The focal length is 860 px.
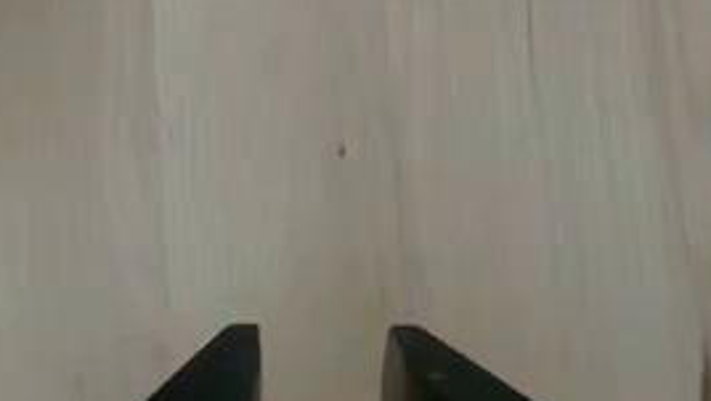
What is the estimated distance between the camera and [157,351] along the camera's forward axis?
164mm

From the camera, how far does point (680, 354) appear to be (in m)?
0.164

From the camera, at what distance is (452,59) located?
0.171 metres

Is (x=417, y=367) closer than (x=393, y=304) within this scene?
Yes

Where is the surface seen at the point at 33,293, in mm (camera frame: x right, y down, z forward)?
(-65, 19, 165)

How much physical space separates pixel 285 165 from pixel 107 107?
0.038 metres

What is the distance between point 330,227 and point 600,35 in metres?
0.063

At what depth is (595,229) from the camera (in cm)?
16.7

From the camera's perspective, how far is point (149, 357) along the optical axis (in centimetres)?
16.4

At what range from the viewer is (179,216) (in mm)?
167

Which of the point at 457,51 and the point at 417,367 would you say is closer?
the point at 417,367

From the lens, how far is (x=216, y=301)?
6.50 inches

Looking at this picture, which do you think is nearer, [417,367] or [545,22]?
[417,367]

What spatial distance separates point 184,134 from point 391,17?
0.154ft

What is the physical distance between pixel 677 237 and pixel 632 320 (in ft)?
0.057

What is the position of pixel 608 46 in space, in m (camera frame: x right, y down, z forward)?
(0.047, -0.029, 0.171)

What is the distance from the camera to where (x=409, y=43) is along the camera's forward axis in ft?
0.563

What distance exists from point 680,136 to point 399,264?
0.188ft

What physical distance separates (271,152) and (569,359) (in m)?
0.068

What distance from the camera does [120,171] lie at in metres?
0.168

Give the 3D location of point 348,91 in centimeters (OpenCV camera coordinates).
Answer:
(-0.2, -2.1, 17.0)
